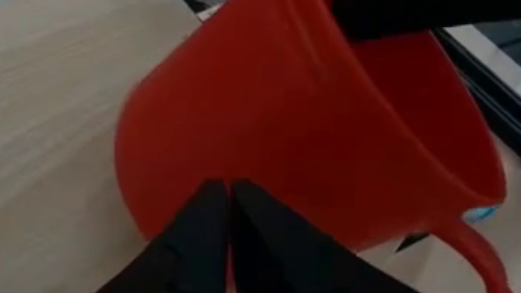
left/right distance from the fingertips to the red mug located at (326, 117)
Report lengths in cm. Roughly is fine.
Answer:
My estimate is 2 centimeters to the right.
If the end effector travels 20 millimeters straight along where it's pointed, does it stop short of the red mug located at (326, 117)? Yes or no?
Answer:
No.
